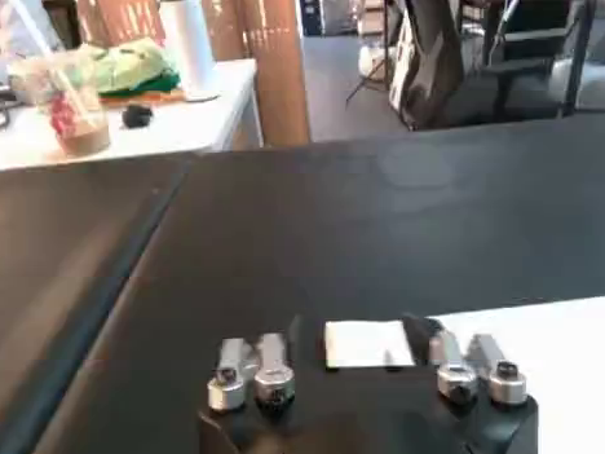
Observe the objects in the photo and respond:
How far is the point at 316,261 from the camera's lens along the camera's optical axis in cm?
33.7

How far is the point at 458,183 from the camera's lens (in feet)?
1.35

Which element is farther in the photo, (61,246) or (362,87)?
(362,87)

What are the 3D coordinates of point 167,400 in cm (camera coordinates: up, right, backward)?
(-9.9, -7.6, -24.8)

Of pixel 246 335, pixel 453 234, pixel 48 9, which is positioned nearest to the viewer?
pixel 246 335

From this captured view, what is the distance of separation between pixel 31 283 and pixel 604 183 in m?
0.51

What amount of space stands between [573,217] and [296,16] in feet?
5.75

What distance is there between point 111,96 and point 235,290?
638 mm

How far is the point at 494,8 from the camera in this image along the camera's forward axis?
197.6 centimetres

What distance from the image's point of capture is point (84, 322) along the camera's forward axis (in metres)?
0.31

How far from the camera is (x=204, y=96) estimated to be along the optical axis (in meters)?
0.77

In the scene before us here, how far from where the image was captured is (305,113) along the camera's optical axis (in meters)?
2.09

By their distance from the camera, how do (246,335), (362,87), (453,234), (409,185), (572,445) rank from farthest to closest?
1. (362,87)
2. (409,185)
3. (453,234)
4. (246,335)
5. (572,445)

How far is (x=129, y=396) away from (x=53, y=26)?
167.1 centimetres

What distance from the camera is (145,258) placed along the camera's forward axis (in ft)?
1.22

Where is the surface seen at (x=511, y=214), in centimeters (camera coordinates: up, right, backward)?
(1.1, 18.0, -35.4)

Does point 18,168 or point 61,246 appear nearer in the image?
point 61,246

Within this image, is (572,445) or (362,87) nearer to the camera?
(572,445)

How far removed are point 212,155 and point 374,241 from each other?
0.28 meters

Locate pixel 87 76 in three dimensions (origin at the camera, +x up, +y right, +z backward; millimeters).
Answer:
(199, -283, -583)

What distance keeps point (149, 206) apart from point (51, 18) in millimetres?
1444

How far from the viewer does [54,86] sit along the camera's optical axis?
21.97 inches

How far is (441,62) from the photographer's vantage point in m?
1.42
